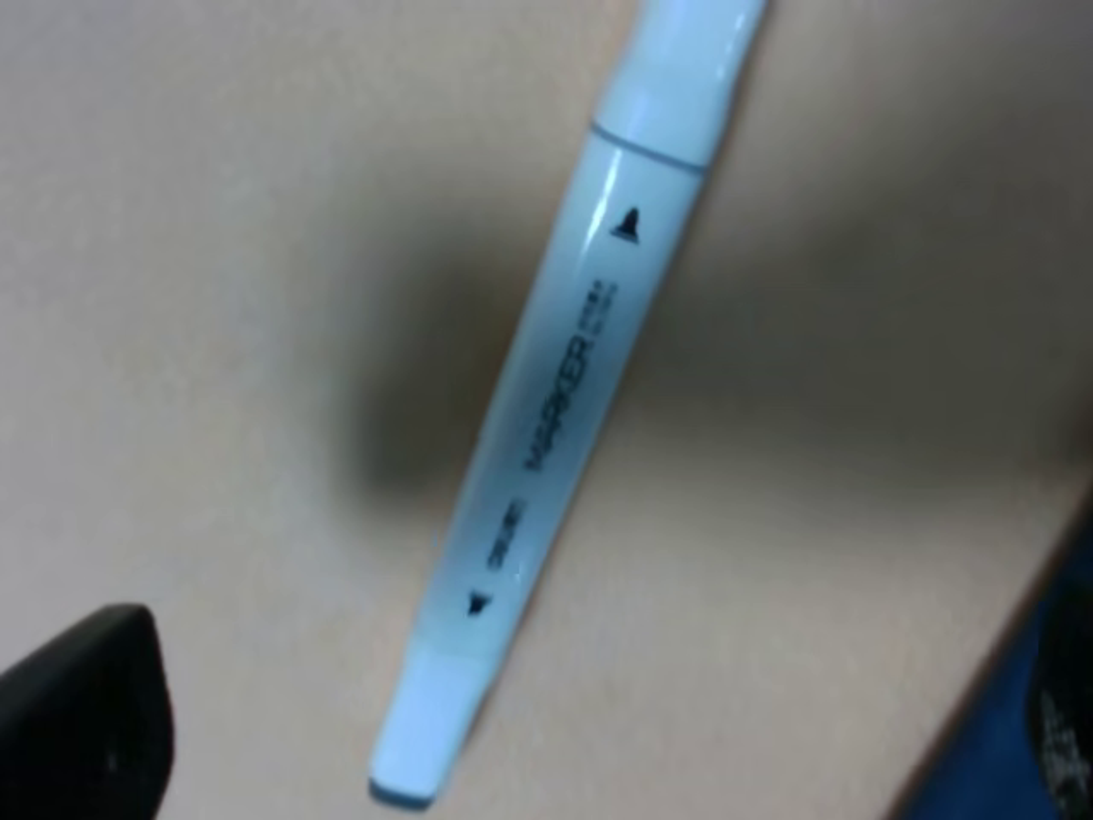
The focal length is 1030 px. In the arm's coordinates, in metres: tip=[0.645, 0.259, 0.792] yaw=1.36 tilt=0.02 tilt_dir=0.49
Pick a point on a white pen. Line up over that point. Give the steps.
White pen: at (661, 111)
Where the gripper would land: (573, 517)
Gap right in the image ~ 0.011 m
Gap up in the image ~ 0.060 m
Image right, in the arm's axes = (cos(yaw), sin(yaw)) = (cos(1.36), sin(1.36)) = (0.209, 0.978)
Image up, in the arm's axes = (-sin(yaw), cos(yaw)) = (-0.978, 0.209)
Move = gap right * image right + gap up * image up = 0.011 * (0.209, 0.978) + 0.060 * (-0.978, 0.209) = (-0.056, 0.023) m
Goal = tip + move = (0.645, 0.259) + (-0.056, 0.023) = (0.589, 0.282) m
Length of the move = sqrt((-0.056)**2 + 0.023**2) = 0.061 m
Lined up before the move (within 0.02 m)? 0.061 >= 0.02, so no
